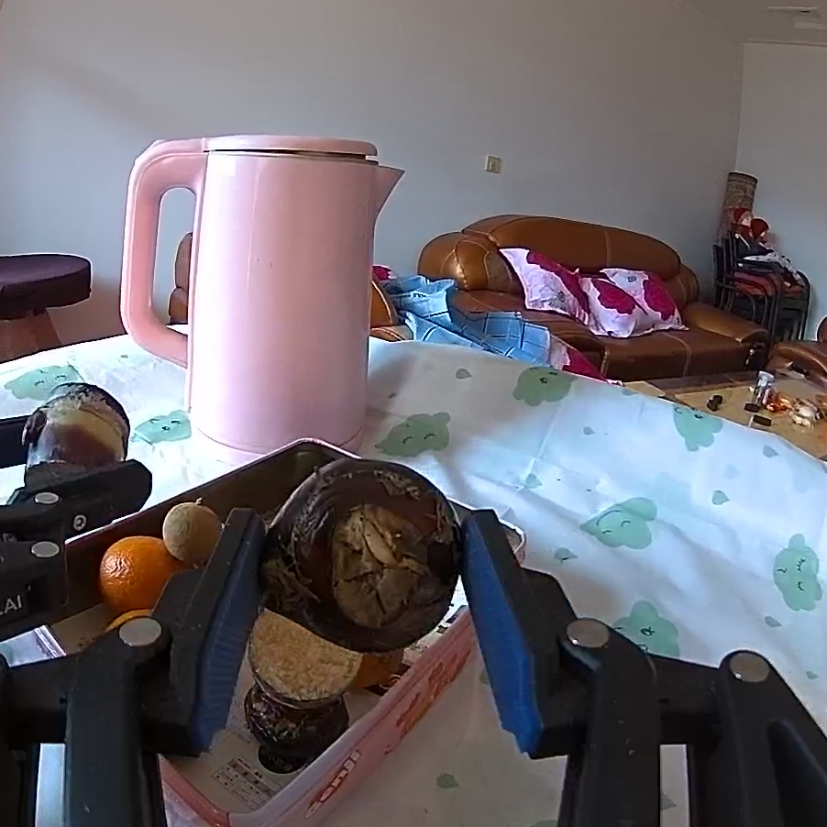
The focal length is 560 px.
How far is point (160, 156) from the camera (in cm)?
35.9
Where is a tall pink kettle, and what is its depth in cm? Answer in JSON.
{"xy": [272, 348], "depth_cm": 37.3}
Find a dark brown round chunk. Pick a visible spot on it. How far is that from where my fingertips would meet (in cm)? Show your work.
Where the fingertips would meet: at (363, 533), depth ≈ 12.9 cm
Dark brown round chunk: at (359, 564), depth ≈ 10.5 cm
Forward = object depth − fingertip depth = 10.5 − 12.9 = -2.4 cm
Right of the fingertips ≈ -0.1 cm
Down from the fingertips ≈ -0.1 cm
Distance = √(forward² + right² + down²) = √((-2.4)² + (-0.1)² + (-0.1)²) = 2.4 cm
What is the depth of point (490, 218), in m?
2.924
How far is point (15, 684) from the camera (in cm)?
6.4
